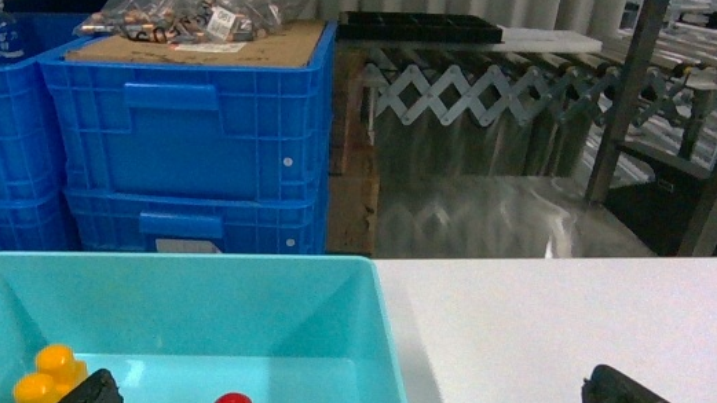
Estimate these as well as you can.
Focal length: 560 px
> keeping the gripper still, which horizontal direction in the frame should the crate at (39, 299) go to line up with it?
Right.
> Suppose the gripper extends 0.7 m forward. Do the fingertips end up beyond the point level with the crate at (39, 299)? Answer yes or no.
Yes.
